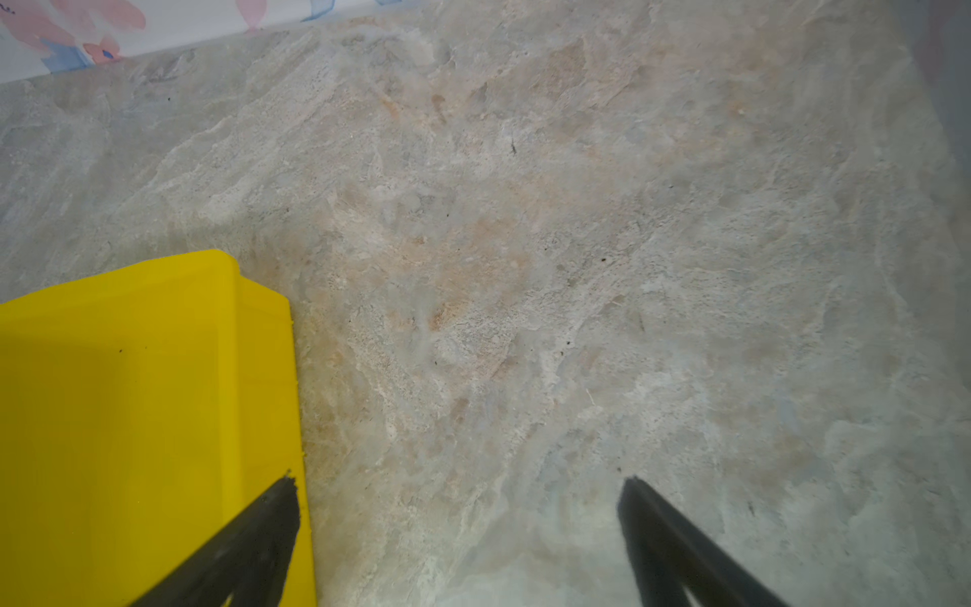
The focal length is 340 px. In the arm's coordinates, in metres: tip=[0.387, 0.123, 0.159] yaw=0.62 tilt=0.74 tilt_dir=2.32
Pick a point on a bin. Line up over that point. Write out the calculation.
Bin: pixel (132, 393)
Where the gripper would land: (483, 439)
Offset right in the image ≈ -0.270 m
Offset up in the image ≈ 0.030 m
Image right, in the arm's axes = (cos(yaw), sin(yaw)) = (cos(0.62), sin(0.62)) = (0.814, 0.581)
Image up, in the arm's axes = (-sin(yaw), cos(yaw)) = (-0.581, 0.814)
Move = offset right × image right + offset up × image up = -0.270 × (0.814, 0.581) + 0.030 × (-0.581, 0.814) = (-0.237, -0.132) m
New position = tip + move = (0.387, 0.123) + (-0.237, -0.132) = (0.150, -0.009) m
Distance to move = √((-0.237)² + (-0.132)²) = 0.271 m
Lined up before the move (within 0.02 m)? 0.271 ≥ 0.02, so no
